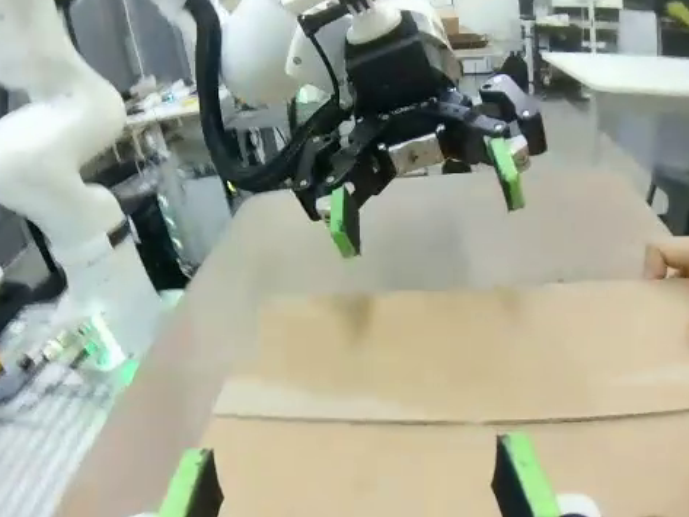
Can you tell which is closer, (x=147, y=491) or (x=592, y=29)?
(x=147, y=491)

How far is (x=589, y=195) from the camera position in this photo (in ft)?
2.177

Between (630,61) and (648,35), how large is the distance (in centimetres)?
262.5

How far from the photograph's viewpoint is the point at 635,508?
0.181 meters

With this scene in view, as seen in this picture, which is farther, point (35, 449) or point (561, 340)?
point (35, 449)

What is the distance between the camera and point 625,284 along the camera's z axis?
31.5cm

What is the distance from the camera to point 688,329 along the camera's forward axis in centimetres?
26.8

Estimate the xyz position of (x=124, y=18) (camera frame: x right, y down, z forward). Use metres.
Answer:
(-1.671, -1.886, 3.560)

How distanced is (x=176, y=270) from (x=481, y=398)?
204.4 centimetres

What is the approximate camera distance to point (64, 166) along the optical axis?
0.578 metres

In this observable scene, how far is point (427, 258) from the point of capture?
22.76 inches

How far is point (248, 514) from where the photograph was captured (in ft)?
0.668

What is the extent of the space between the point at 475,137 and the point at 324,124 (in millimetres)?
115

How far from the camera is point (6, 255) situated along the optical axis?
2.554 metres

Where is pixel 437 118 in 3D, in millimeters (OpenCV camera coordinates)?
(55, -83, 303)

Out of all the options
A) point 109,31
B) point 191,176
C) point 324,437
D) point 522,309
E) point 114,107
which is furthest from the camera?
point 109,31

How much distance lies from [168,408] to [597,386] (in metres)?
0.340

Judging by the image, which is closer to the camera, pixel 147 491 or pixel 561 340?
pixel 561 340

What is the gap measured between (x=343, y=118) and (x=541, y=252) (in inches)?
11.98

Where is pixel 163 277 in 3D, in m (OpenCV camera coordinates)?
(-0.731, 0.070, 2.057)

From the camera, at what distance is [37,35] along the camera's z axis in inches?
21.59

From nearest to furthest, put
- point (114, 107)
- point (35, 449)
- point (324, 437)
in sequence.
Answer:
point (324, 437), point (35, 449), point (114, 107)

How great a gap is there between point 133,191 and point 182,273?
1.347ft
